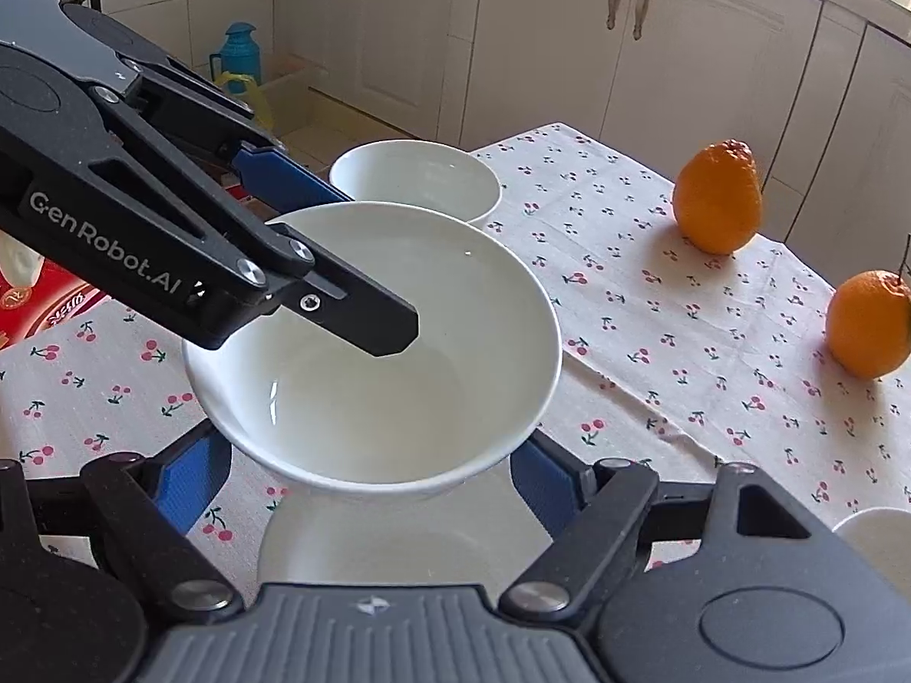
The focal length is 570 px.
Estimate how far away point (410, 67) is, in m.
1.476
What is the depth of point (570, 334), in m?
0.343
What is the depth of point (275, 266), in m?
0.125
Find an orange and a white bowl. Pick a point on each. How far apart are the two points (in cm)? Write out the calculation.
Orange: at (717, 199), depth ≈ 39.1 cm
White bowl: at (406, 171), depth ≈ 40.4 cm
Difference across the image ≈ 25.0 cm
Depth difference = 40.4 - 39.1 = 1.3 cm
Total distance = √(difference across the image² + depth difference²) = √(25.0² + 1.3²) = 25.0 cm
